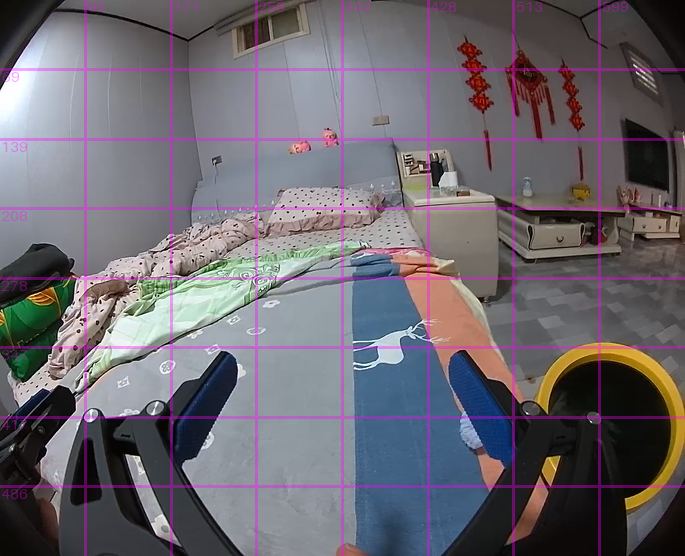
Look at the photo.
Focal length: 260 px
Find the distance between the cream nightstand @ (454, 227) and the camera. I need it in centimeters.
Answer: About 123 cm.
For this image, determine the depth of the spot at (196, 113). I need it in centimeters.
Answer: About 217 cm.
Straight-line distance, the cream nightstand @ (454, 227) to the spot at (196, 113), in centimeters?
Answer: About 288 cm.
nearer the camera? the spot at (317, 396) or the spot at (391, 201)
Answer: The spot at (317, 396).
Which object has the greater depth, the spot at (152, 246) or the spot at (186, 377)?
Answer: The spot at (152, 246).
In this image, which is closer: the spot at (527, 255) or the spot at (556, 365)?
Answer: The spot at (556, 365).
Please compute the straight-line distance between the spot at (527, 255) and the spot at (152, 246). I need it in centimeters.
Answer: About 301 cm.
